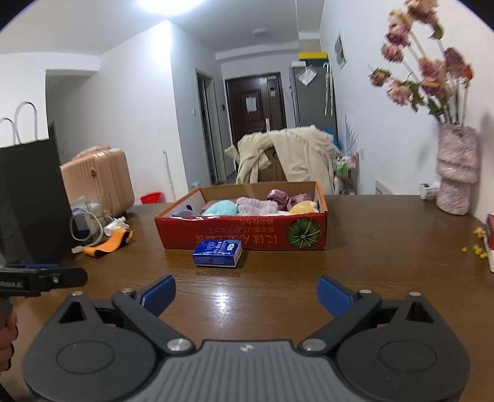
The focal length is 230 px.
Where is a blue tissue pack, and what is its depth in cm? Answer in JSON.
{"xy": [218, 254], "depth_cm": 37.0}
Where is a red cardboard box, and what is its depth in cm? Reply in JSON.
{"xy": [247, 232], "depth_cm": 39.8}
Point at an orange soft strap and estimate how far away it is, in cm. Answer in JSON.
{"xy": [108, 244], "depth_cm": 48.8}
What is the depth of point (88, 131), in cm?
285.9
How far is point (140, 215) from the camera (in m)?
0.704
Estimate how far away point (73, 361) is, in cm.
3.8
